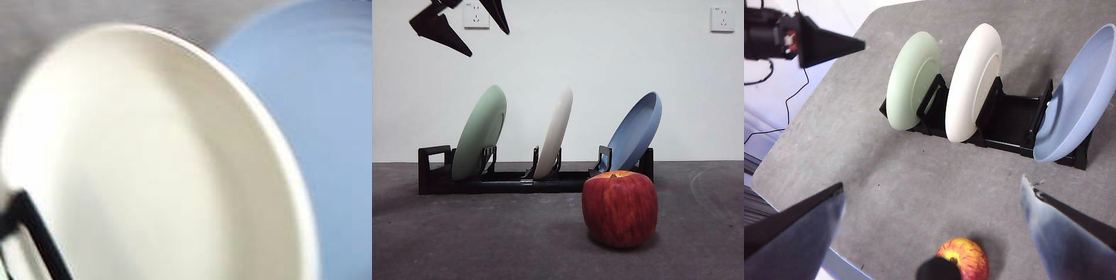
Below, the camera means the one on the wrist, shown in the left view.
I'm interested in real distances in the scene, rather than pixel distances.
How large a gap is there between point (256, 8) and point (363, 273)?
294 mm

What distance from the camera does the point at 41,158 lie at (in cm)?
36.3

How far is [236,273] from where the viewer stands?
30.1 centimetres

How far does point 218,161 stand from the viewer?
0.303 meters

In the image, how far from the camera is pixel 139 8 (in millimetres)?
562

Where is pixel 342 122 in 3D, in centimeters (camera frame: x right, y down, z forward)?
(9.7, -1.0, 42.7)

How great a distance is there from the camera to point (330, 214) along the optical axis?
427mm

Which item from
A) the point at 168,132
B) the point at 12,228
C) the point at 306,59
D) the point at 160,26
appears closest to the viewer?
the point at 168,132

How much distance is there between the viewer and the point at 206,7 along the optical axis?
597mm

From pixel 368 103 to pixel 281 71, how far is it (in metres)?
0.057

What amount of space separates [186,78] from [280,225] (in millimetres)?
79

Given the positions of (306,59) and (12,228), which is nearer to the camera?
(12,228)

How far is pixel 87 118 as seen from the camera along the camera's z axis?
1.148 ft

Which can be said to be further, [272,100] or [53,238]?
[272,100]

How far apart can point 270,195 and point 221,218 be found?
0.132ft

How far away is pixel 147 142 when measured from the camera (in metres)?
0.332

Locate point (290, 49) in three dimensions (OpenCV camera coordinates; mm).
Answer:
(65, -57, 438)

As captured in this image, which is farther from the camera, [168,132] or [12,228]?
[12,228]

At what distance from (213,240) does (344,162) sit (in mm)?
146

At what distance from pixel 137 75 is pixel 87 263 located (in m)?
0.112

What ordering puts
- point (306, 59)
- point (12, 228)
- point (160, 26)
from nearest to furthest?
point (12, 228)
point (306, 59)
point (160, 26)

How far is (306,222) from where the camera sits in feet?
0.847

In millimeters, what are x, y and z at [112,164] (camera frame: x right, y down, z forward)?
(-39, 13, 348)
